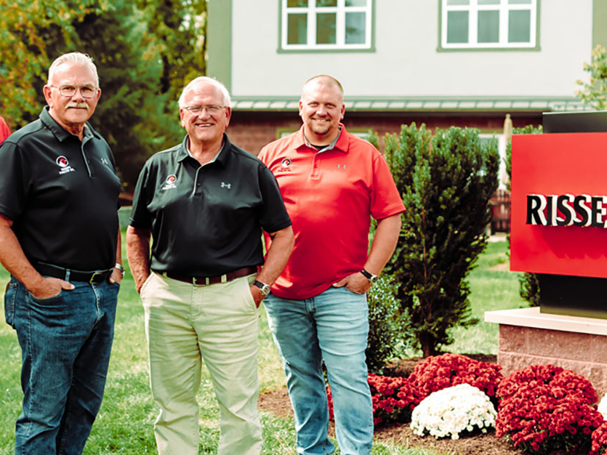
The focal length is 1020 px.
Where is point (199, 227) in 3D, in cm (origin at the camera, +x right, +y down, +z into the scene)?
(-42, 0, 412)

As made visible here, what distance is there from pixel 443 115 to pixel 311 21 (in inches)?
116

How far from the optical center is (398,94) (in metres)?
18.3

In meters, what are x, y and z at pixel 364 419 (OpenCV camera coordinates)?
(0.28, 0.89, 4.75)

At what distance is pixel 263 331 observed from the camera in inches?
394

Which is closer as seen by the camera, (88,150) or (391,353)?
(88,150)

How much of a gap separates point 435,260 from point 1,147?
4276mm

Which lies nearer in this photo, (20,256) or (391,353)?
(20,256)

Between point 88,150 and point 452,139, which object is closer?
point 88,150

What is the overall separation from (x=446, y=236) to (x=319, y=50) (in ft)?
37.5

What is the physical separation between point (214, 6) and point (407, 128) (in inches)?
475

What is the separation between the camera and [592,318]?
629cm

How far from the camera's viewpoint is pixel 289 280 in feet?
15.1

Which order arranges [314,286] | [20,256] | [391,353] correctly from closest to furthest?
[20,256] < [314,286] < [391,353]

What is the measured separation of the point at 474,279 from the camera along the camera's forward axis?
45.5 feet

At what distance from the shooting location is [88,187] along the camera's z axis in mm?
3985

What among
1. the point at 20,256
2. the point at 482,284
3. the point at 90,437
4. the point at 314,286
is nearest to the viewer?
the point at 20,256

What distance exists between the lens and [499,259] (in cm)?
1624

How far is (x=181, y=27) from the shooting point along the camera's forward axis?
3743 centimetres

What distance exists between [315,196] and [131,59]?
23.6 metres

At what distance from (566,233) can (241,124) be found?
13.2 m

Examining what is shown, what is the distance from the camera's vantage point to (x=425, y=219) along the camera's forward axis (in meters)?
7.49

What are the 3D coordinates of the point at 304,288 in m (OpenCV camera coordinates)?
(0.01, 0.27, 4.59)
